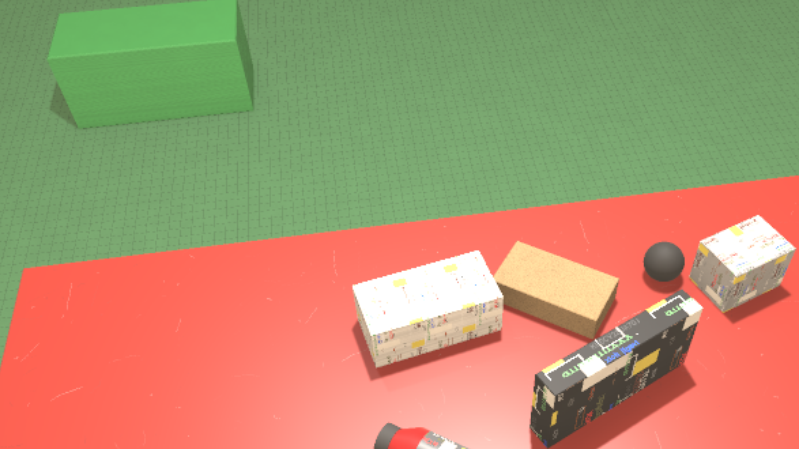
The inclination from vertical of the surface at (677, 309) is 90°.
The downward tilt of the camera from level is 45°.
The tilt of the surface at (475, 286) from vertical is 90°.
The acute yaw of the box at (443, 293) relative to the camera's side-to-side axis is 18°.
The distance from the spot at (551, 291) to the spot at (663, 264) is 12.3cm.
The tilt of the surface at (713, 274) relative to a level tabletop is 90°.
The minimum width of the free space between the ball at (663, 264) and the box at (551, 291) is 4.0cm.
